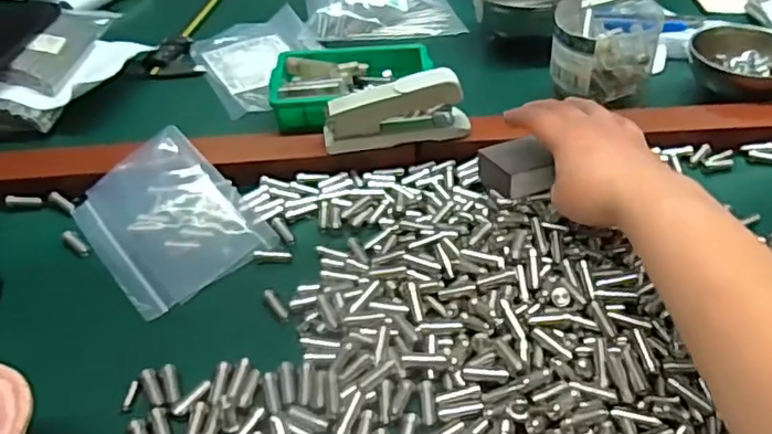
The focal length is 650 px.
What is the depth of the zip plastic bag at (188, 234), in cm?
49.9
